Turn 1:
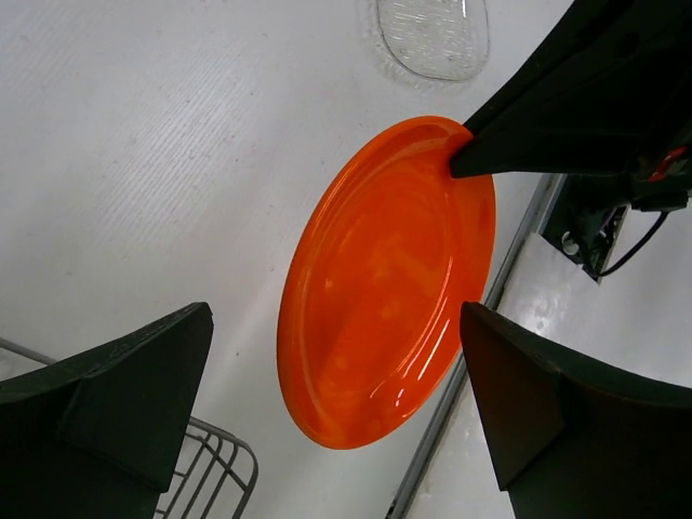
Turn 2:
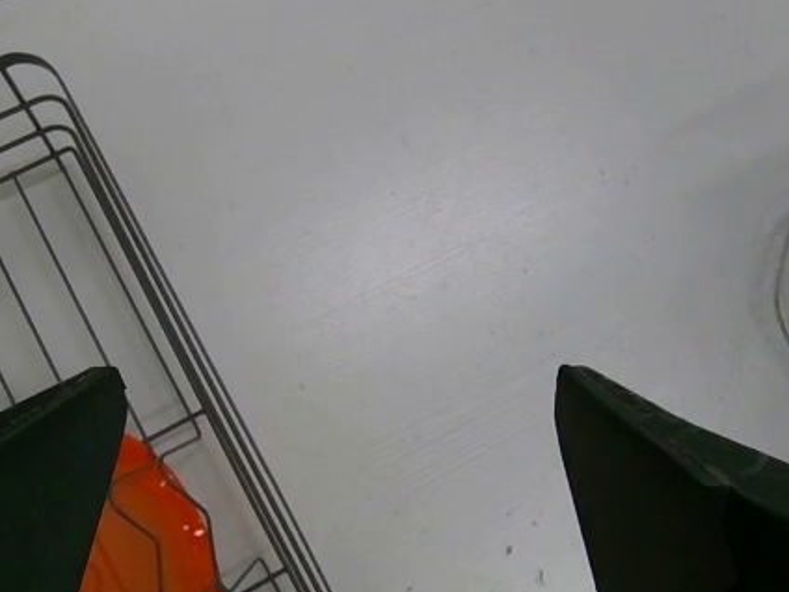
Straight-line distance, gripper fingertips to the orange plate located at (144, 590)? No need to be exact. 28 cm
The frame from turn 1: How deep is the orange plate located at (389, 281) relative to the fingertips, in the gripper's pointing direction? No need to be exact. 4 cm
